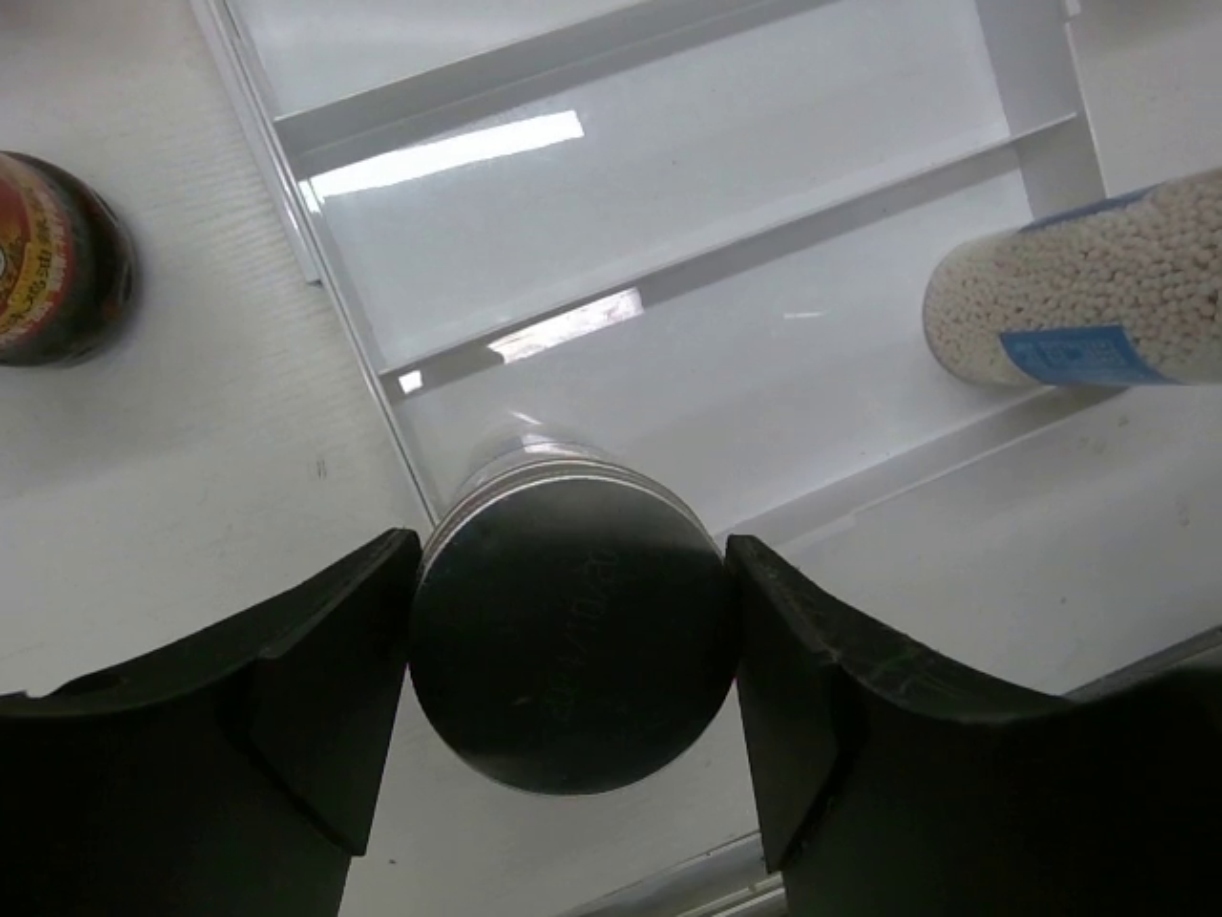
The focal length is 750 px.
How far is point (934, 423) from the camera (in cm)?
30.2
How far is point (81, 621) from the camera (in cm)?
26.4
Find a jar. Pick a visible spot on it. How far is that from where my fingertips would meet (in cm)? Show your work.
Where the fingertips would meet: pixel (569, 550), depth ≈ 14.9 cm
Jar: pixel (1100, 295), depth ≈ 21.2 cm
Forward = object depth - fingertip depth = 21.2 - 14.9 = 6.3 cm
Right of the fingertips ≈ 15.0 cm
Down from the fingertips ≈ -6.6 cm
Straight-line distance = √(forward² + right² + down²) = √(6.3² + 15.0² + (-6.6)²) = 17.6 cm
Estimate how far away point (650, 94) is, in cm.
27.0
